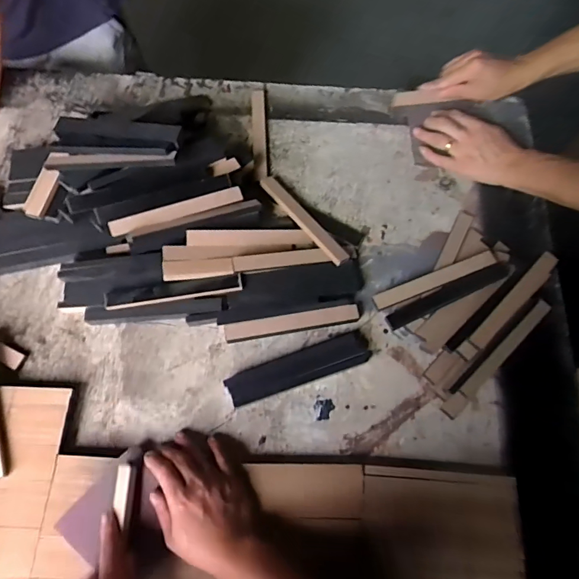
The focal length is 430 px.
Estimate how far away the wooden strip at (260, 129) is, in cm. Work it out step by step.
Endpoints: (258, 89), (260, 180)
Actual span: about 14.3 cm
Span in the image = sqrt((260 - 258)^2 + (180 - 89)^2) = 91 px
Distance from the camera = focal length * actual span / span in the image = 430 * 14.3 / 91 = 67.6 cm
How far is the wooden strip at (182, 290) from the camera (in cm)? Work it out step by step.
Endpoints: (104, 301), (242, 282)
Actual span: about 18.1 cm
Span in the image = sqrt((242 - 104)^2 + (301 - 282)^2) = 139 px
Distance from the camera = focal length * actual span / span in the image = 430 * 18.1 / 139 = 56.0 cm
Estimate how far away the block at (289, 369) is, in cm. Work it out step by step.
Endpoints: (228, 393), (368, 342)
Actual span: about 18.8 cm
Span in the image = sqrt((368 - 228)^2 + (393 - 342)^2) = 149 px
Distance from the camera = focal length * actual span / span in the image = 430 * 18.8 / 149 = 54.3 cm
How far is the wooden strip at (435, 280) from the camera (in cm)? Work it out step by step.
Endpoints: (375, 304), (494, 256)
Actual span: about 16.8 cm
Span in the image = sqrt((494 - 375)^2 + (304 - 256)^2) = 128 px
Distance from the camera = focal length * actual span / span in the image = 430 * 16.8 / 128 = 56.4 cm
